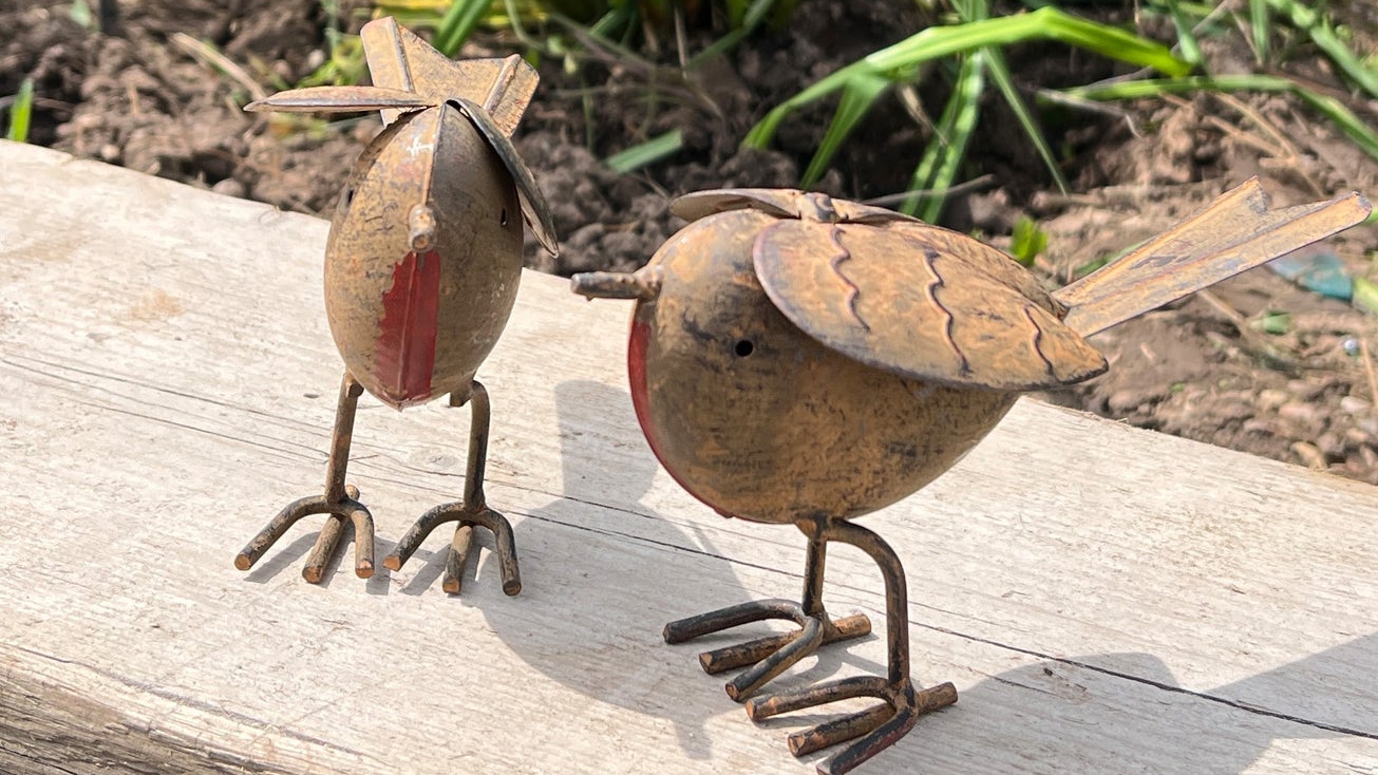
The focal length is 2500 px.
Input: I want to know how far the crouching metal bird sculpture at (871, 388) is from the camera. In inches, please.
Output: Approximately 18.2 inches.
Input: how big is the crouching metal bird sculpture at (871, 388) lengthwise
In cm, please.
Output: around 15.3 centimetres
